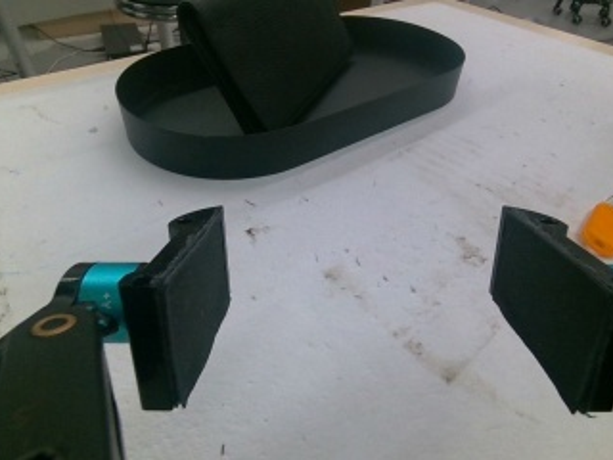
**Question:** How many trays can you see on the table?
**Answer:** There is one tray on the table.

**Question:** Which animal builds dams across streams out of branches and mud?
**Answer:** The beaver.

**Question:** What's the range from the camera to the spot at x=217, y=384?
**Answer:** 16.2 cm

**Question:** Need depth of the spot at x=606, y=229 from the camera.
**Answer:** 22.7 cm

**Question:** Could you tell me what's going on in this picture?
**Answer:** A gripper's two black jaws are open over a scuffed white tabletop, with a dark oval tray holding a black folded item beyond them and a bit of something orange at the right edge.

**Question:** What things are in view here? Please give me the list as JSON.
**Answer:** ["black gripper jaws", "dark oval tray", "black folded wallet-like item", "orange object at the right edge", "white tabletop", "chair base with casters", "cables on the floor"]

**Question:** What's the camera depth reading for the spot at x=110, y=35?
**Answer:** 202.5 cm

